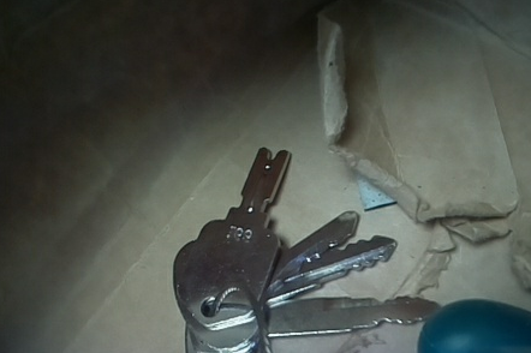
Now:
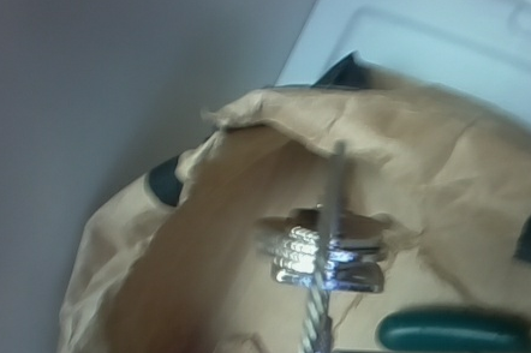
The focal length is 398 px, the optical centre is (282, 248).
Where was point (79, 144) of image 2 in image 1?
out of view
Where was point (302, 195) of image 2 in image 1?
[260, 121]
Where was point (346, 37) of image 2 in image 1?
out of view
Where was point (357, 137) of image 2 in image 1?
moved
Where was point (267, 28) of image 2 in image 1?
out of view
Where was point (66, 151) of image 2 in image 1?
out of view
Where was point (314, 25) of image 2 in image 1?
out of view
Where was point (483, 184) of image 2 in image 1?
moved
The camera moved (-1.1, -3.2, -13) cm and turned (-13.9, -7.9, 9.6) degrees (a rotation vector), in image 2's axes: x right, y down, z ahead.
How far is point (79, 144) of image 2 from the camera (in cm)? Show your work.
In image 1: out of view, so can't triangulate
Depth ≈ 16.4 cm
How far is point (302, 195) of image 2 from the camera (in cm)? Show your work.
In image 1: (260, 121)
Lens distortion: small
Without the rotation = (260, 121) rotated by (13.9, 7.9, -9.6) degrees = (284, 5)
Parallax in y = 5 − 195 = -190 px
Pixels from centre = 5 − 248 = -243 px
Depth = (focal length × move down − pixels from centre × move ahead) / parallax = (398 × (-3.2) − (-243) × (-13)) / (-190) = (-1273.6 − 3159) / (-190) = -4432.6 / (-190) = 23.3 cm
